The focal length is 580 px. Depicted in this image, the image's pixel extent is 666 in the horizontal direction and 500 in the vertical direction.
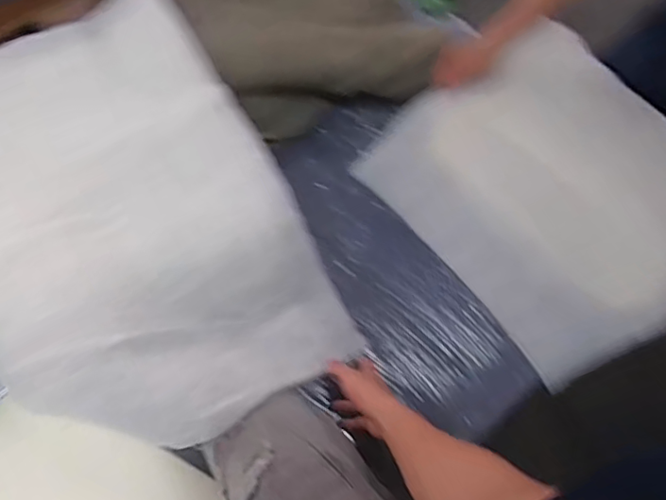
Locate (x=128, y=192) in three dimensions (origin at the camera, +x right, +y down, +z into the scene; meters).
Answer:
(-0.289, -0.082, 0.788)

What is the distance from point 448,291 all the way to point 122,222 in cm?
53.5

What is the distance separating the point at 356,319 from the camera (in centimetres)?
92.5

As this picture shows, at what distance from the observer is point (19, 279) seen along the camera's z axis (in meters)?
0.702

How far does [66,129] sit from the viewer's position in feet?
2.720

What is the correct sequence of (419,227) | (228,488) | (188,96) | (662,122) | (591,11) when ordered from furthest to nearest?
(591,11), (662,122), (419,227), (188,96), (228,488)

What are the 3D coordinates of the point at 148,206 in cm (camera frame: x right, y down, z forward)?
(-26.0, -6.1, 78.8)

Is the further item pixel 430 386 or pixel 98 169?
pixel 430 386

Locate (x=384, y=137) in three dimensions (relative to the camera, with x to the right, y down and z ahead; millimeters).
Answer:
(84, -191, 1030)

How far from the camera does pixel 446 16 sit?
1276 mm

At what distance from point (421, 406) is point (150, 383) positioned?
1.374 ft

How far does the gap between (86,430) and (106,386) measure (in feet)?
0.205

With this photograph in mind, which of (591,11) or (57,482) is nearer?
(57,482)

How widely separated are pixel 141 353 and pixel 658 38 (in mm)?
1073

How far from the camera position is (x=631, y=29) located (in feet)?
3.916

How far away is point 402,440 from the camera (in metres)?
0.618

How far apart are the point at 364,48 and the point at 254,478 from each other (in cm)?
72.1

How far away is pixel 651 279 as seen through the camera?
96.2 centimetres

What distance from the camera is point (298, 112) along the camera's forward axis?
1076mm

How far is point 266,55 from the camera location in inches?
42.86

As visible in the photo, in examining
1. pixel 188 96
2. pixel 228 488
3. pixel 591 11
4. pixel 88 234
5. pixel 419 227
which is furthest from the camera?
pixel 591 11

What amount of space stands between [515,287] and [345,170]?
33.9 cm

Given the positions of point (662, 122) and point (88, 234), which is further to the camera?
point (662, 122)
